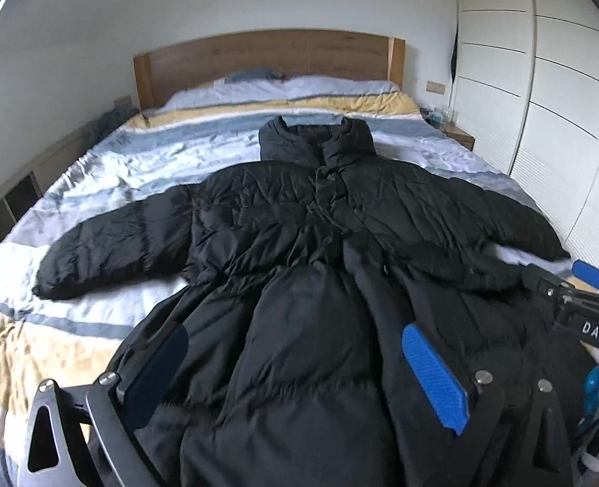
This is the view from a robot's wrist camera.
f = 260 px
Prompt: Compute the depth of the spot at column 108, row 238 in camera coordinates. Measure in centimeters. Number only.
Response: 32.3

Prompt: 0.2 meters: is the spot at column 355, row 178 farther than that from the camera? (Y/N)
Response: Y

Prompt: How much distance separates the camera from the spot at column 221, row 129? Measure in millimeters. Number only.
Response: 905

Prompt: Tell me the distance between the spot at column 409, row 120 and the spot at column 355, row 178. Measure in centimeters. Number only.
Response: 93.0

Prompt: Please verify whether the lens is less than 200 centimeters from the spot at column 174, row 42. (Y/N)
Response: Y

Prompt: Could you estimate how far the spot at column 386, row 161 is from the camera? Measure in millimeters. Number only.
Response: 520

